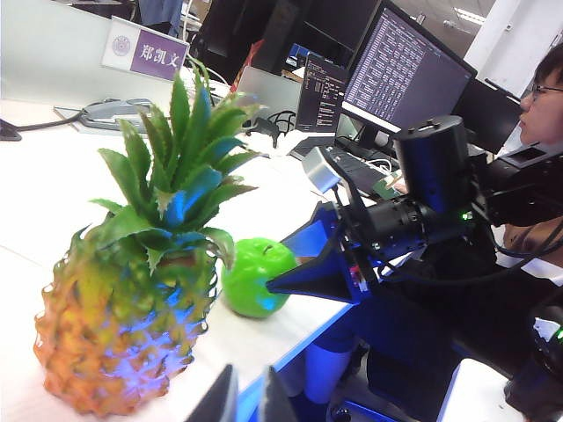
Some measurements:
Question: Is the gripper's aim off the tall orange-yellow pineapple at pixel column 133, row 291 by no more than 5 cm? Write 1 for yes and 0 for no.
Answer: 0

Question: How far ahead, along the approach direction, is the tall orange-yellow pineapple at pixel column 133, row 291 from the gripper fingers? (in centimeters) Reply in plain English.
Answer: Something like 9.9 cm.

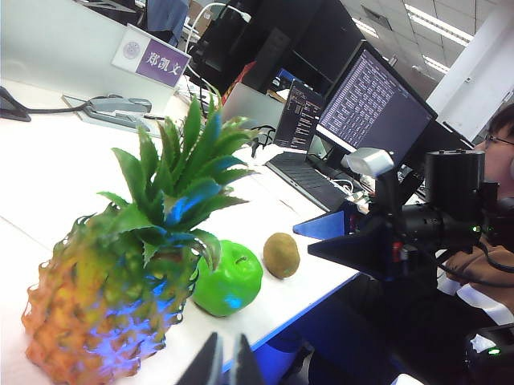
Question: How far ahead, along the approach direction, is the apple at pixel column 229, row 277 from the gripper fingers? (in centimeters) Reply in plain English.
Answer: Something like 22.6 cm.

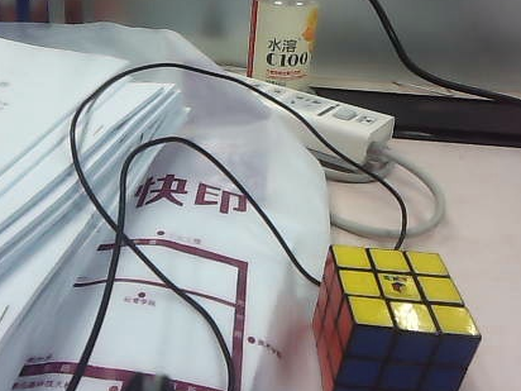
Question: How far ahead, along the approach direction, is the cube at pixel column 395, row 333 from the gripper fingers? (in centimeters) Reply in plain English.
Answer: Something like 11.7 cm.

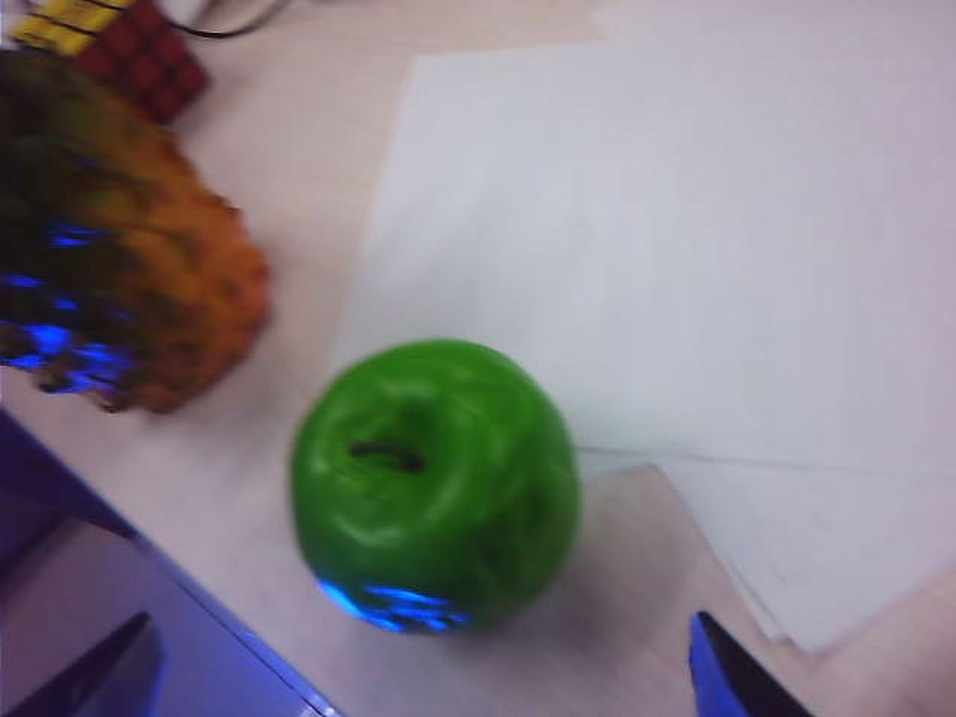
Question: How far ahead, along the approach direction, is the apple at pixel column 433, row 480 from the gripper fingers? (in centimeters) Reply in plain English.
Answer: Something like 6.2 cm.

